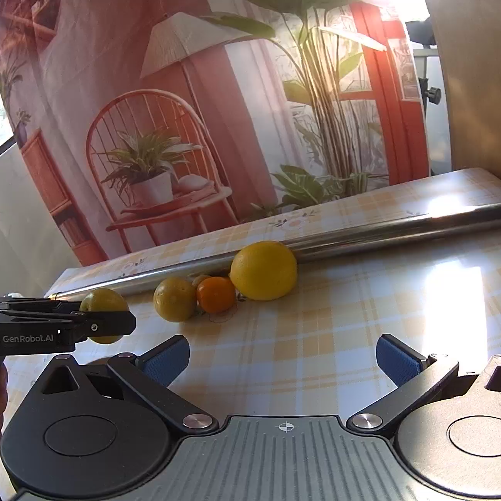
**Question:** If you flipped this picture across its horizontal axis, on which side of the dimpled yellow fruit at (x=262, y=272) would the yellow-green fruit at (x=175, y=294) be: left or right?
**Answer:** left

**Question:** If x runs from the photo's left edge rightward, is the yellow-green fruit at (x=175, y=294)'s x minus the dimpled yellow fruit at (x=262, y=272)'s x negative?
**Answer:** yes

